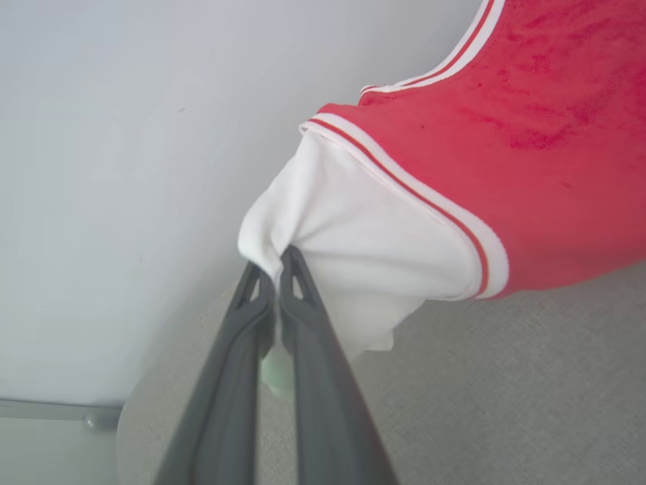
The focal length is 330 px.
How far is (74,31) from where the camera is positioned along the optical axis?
0.294 m

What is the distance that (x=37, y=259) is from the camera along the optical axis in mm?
403

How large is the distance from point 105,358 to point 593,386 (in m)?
0.684

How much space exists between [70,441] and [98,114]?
0.575 metres

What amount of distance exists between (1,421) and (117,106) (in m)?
0.532

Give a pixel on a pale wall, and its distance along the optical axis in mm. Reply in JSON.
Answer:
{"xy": [33, 149], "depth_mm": 331}

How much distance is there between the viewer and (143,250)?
483mm

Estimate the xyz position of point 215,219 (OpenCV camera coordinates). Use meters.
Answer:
(-0.174, -0.037, 0.520)

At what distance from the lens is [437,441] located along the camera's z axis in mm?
260

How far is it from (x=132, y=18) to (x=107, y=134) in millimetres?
131

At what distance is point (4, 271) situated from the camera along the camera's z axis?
38.7 centimetres

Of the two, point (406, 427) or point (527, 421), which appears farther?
point (406, 427)

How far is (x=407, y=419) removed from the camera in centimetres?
27.4

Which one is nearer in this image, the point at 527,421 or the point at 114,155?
the point at 527,421

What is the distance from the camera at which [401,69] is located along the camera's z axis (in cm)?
53.7

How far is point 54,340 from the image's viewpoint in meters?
0.491

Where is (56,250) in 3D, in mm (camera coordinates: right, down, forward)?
(-361, 11, 410)

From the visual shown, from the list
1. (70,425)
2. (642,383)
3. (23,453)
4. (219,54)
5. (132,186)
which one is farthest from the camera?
(70,425)
